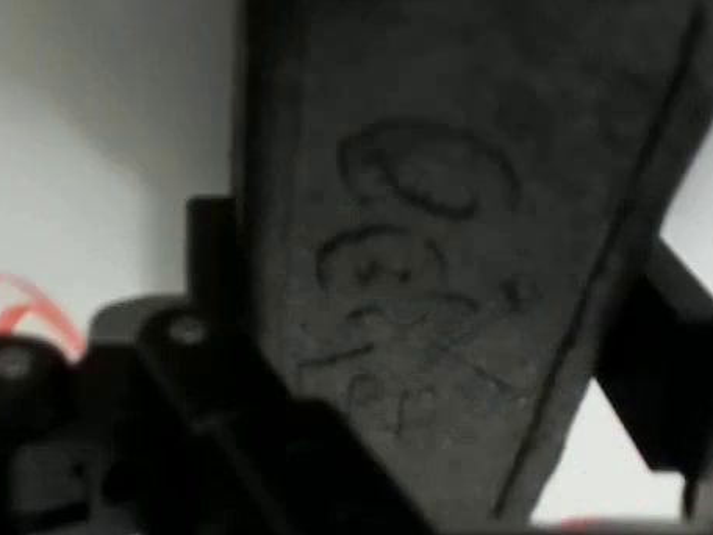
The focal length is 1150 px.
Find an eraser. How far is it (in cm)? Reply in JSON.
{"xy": [469, 60], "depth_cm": 10.7}
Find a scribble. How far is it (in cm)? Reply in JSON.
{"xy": [0, 305], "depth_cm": 23.5}
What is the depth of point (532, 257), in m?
0.129
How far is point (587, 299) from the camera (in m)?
0.136
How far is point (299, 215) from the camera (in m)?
0.125
